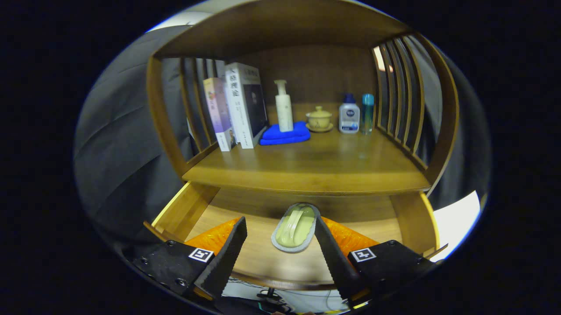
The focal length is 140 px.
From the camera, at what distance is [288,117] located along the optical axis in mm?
407

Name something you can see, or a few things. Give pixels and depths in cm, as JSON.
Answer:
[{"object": "blue folded cloth", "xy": [285, 136], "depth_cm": 38.3}, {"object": "teal bottle", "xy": [367, 113], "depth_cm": 35.5}, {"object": "wooden drawer", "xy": [183, 209], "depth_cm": 25.9}, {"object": "countertop", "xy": [306, 169], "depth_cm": 26.8}, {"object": "white pump bottle", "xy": [283, 107], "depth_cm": 39.2}, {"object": "lidded yellow cup", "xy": [319, 118], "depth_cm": 39.4}]

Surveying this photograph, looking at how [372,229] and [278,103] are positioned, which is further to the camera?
[278,103]

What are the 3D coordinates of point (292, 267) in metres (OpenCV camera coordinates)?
(0.017, 0.222, 0.199)

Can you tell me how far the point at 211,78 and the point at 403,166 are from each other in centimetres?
51.2

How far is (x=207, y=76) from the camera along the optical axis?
12.90 inches

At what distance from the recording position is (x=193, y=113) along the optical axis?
0.321 meters

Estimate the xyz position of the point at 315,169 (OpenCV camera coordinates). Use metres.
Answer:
(0.059, 0.014, 0.263)

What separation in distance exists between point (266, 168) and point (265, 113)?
11.04 inches

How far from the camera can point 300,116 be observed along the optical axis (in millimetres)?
497

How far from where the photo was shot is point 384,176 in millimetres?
209

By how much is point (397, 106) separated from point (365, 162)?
0.718 feet

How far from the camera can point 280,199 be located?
1.179 ft

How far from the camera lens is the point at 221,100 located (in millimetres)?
328

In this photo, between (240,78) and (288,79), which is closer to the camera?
(240,78)

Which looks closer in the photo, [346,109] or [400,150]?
[400,150]

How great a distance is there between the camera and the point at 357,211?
0.283 m

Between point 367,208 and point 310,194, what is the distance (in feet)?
0.611
